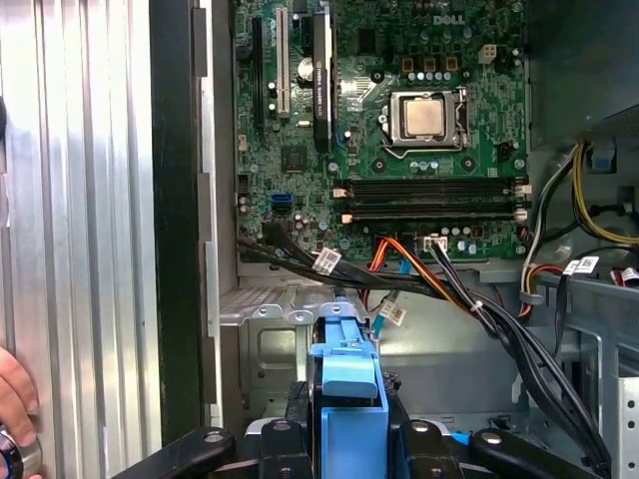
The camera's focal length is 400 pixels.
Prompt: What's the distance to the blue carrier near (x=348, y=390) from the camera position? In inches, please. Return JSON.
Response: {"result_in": 4.7}

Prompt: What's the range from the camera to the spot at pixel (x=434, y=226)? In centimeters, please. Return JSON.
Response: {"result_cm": 32.5}

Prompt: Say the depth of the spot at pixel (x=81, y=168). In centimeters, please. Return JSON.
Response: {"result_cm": 34.8}

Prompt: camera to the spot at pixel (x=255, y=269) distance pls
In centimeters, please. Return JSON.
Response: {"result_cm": 33.7}

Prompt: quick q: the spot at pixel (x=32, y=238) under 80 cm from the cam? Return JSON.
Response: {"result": true}

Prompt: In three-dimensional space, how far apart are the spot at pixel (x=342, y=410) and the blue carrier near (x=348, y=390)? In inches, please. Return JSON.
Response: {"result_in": 0.3}

